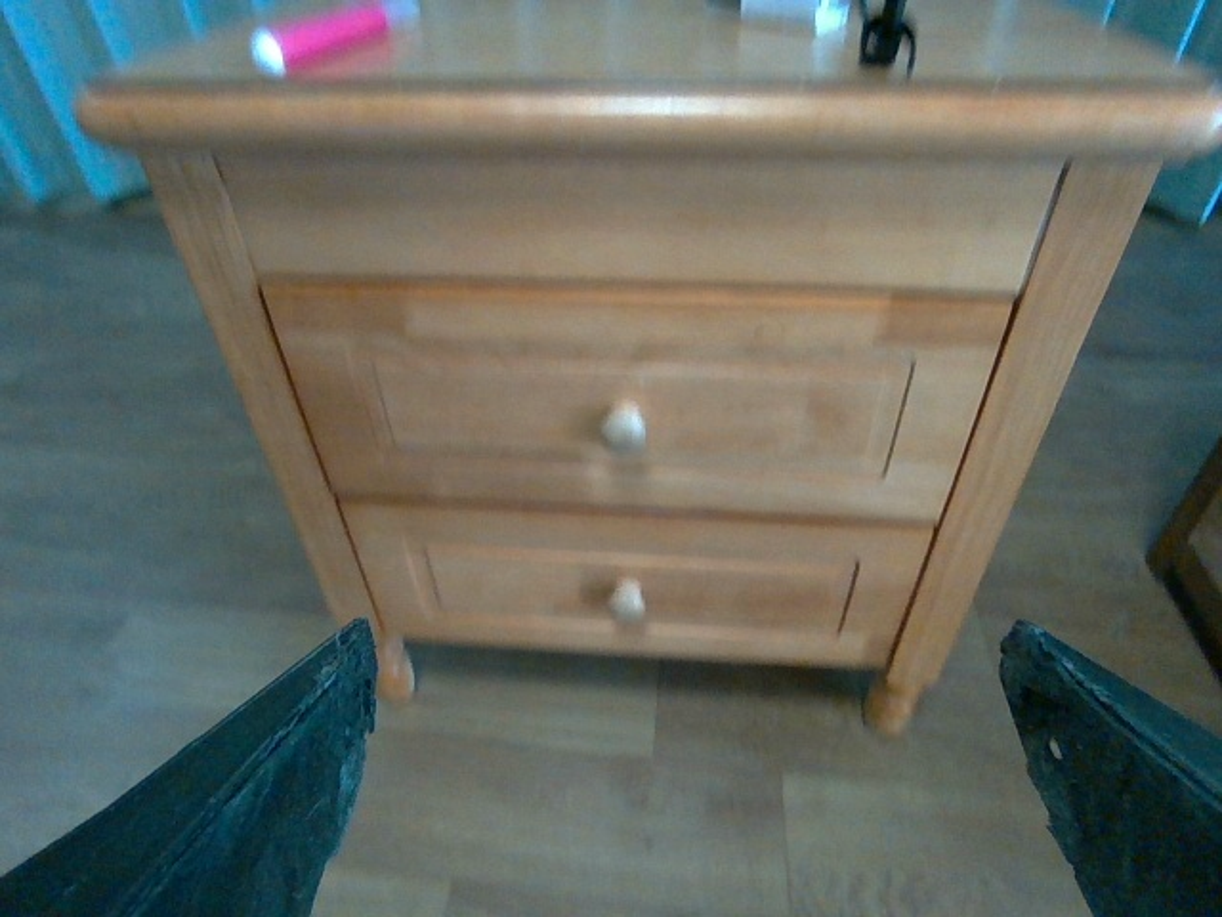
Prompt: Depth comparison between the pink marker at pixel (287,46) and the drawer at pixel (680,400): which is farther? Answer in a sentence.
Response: For the pink marker at pixel (287,46) versus the drawer at pixel (680,400), the deeper object is the drawer.

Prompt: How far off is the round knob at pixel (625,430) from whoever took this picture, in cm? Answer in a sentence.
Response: The round knob at pixel (625,430) lies at roughly 40.9 centimetres from the camera.

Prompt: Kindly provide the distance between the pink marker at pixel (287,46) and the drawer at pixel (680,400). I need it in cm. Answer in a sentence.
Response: From the pink marker at pixel (287,46) to the drawer at pixel (680,400) it is 24.4 centimetres.

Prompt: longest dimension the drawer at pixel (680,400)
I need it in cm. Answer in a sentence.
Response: The true length of the drawer at pixel (680,400), not its pixel size, is 36.5 centimetres.

